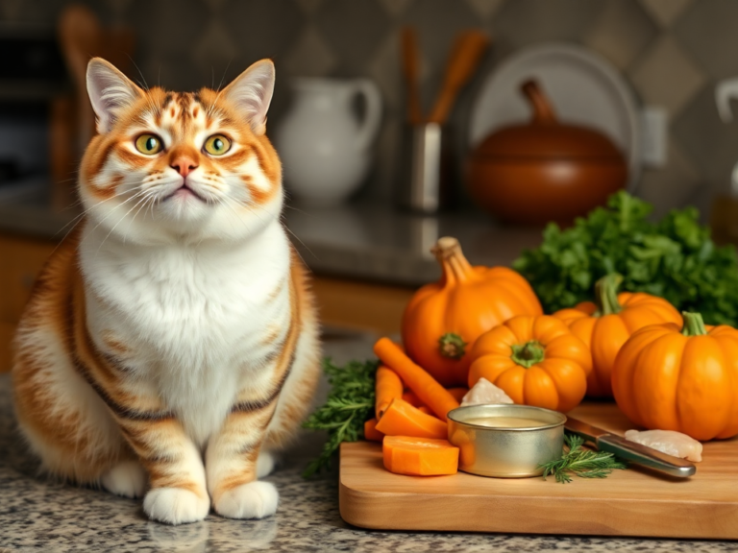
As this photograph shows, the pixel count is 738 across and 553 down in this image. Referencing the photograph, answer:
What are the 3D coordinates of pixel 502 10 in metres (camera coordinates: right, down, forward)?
(0.35, -0.71, 2.77)

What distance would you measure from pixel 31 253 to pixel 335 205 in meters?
0.83

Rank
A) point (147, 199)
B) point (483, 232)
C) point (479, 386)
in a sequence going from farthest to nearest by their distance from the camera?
point (483, 232)
point (479, 386)
point (147, 199)

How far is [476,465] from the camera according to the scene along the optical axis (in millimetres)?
874

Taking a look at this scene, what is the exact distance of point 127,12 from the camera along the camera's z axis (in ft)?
11.4

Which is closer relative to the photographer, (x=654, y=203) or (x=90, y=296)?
(x=90, y=296)

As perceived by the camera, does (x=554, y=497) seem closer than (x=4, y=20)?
Yes

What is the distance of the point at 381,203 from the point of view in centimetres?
301

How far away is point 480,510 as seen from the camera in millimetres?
832

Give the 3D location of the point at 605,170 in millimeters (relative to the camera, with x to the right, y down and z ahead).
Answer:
(536, -241, 2387)

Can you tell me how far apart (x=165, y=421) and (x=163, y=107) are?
0.89ft

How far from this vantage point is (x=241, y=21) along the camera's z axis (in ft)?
10.6

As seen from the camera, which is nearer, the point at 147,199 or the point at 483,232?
the point at 147,199

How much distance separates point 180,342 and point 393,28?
2.27m

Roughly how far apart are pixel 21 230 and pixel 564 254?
1.75 m

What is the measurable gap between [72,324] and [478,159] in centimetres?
165

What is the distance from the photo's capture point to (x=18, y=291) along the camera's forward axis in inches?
106

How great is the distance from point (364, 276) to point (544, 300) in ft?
3.04

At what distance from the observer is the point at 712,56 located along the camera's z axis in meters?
2.50

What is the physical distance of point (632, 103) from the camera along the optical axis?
2580 millimetres

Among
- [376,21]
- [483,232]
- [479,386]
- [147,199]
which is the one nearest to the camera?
[147,199]

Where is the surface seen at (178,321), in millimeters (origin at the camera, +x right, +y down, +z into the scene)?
(-157, 37, 850)

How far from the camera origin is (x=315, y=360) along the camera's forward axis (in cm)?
107
